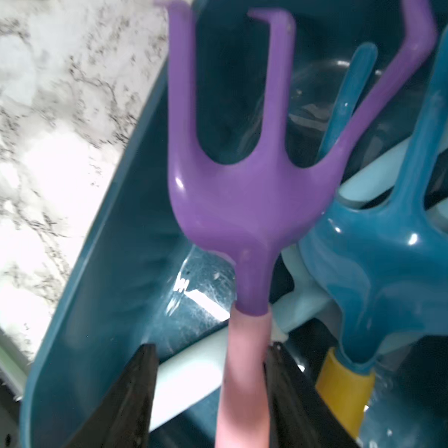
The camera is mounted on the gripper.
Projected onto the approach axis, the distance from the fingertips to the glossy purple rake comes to 1.2cm.
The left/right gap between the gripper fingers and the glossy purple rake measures 1.1cm right.
